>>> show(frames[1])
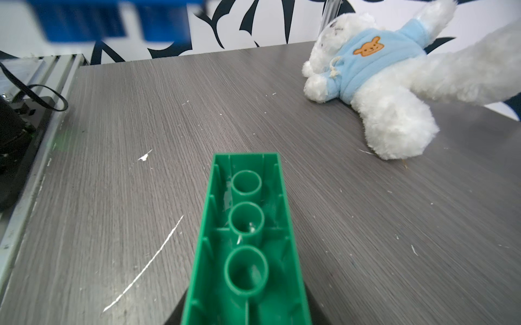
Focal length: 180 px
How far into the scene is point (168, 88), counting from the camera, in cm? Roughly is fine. 34cm.
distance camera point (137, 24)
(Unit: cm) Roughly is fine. 42cm.
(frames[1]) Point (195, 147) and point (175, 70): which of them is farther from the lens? Point (175, 70).
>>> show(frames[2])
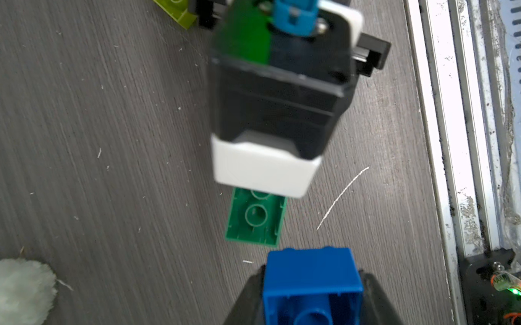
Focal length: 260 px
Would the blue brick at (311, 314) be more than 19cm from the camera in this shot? Nope.
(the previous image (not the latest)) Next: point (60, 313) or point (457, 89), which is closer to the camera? Point (60, 313).
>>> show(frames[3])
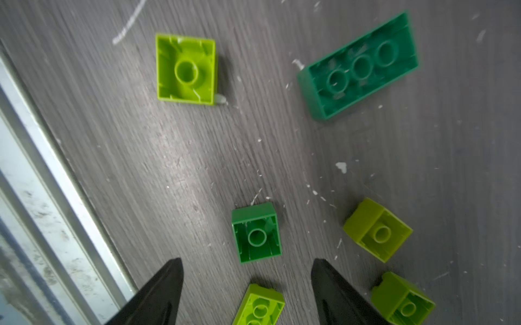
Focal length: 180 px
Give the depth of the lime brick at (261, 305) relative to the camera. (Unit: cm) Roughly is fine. 15cm.
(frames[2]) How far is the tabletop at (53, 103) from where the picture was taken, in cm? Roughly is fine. 27cm.
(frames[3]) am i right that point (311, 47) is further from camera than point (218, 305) Nope.
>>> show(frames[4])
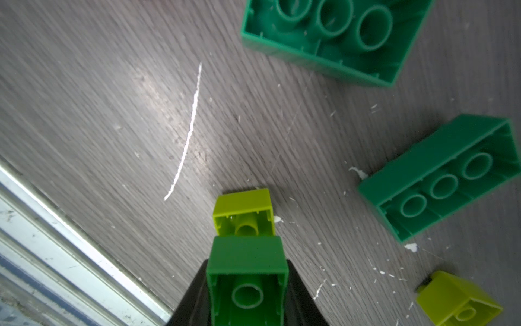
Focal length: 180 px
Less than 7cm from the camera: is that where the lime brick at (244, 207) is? Nope.
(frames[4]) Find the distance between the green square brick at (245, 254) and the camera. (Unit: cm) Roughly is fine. 8cm.
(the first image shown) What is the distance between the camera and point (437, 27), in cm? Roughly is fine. 27cm.
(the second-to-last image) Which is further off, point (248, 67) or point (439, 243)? Point (439, 243).
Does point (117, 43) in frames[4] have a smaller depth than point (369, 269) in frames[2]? Yep.
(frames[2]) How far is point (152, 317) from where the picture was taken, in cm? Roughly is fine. 29cm.
